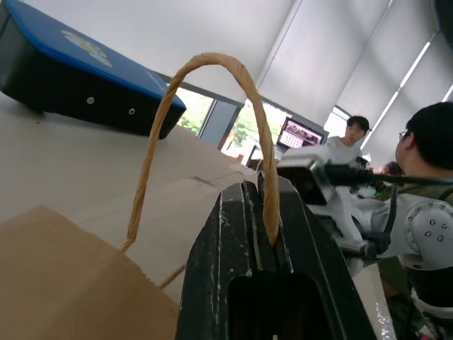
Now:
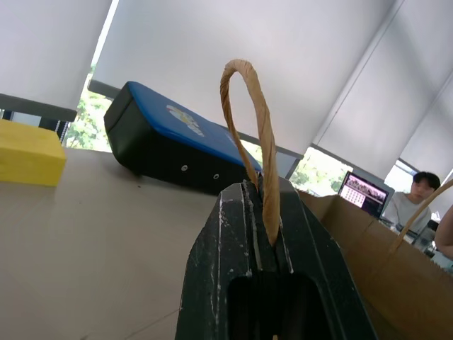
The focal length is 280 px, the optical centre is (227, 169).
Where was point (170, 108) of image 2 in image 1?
[66, 33]
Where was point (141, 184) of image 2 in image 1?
[41, 120]
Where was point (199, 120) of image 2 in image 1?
[110, 53]
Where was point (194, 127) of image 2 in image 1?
[99, 57]
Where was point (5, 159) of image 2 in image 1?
out of view
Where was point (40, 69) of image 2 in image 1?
out of view
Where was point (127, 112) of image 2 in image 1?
[6, 34]
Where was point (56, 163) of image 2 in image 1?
out of view
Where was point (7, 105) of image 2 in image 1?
out of view
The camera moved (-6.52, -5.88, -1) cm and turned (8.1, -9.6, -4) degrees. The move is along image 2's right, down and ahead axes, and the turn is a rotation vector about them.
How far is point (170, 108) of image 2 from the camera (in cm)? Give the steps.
Same point in image 1: (66, 33)
Lens distortion: small
Without the rotation = (66, 33) rotated by (-8.1, 9.6, 4) degrees = (137, 79)
Parallax in x = 137 - 170 = -33 px
Pixels from centre = 137 - 227 = -90 px
Depth = (focal length · move right - pixels from centre · move ahead) / parallax = (280 · (-6.52) - (-90) · (-1)) / (-33) = (-1825.6 - 90) / (-33) = -1915.6 / (-33) = 58.0 cm
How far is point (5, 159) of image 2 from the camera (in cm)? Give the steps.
Same point in image 1: out of view, so can't triangulate
Depth by eye ≈ 34.6 cm
